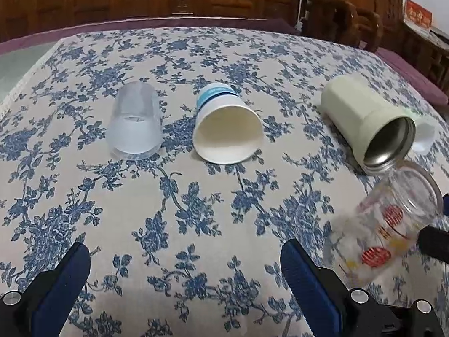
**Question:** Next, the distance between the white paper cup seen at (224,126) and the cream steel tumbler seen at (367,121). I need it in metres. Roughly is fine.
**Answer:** 0.17

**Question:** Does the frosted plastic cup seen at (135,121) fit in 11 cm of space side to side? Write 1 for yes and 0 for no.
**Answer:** 1

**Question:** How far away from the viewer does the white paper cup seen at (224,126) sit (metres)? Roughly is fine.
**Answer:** 0.25

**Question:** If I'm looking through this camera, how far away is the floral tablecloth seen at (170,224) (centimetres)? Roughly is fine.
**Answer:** 23

